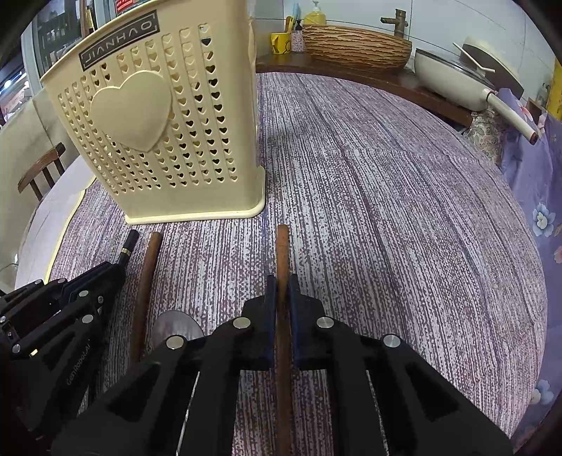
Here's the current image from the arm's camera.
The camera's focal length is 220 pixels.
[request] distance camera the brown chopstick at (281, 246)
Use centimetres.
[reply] 14.6
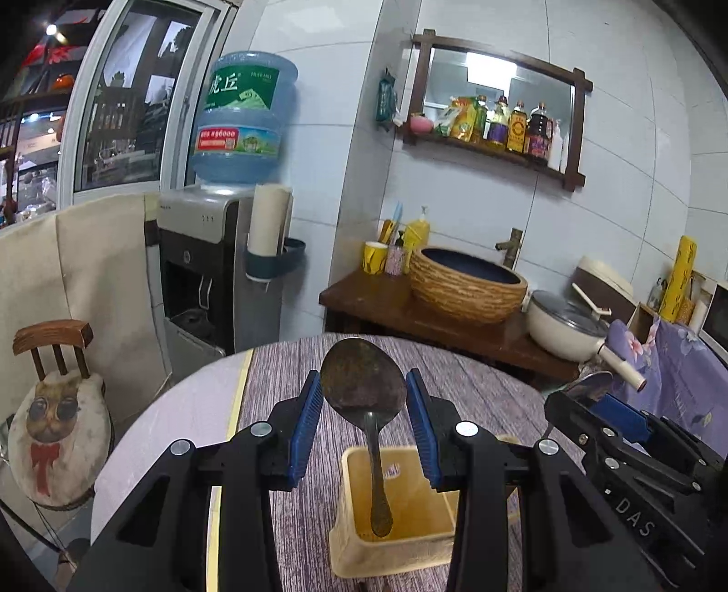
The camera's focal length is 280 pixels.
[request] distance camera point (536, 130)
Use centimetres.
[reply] 70.5
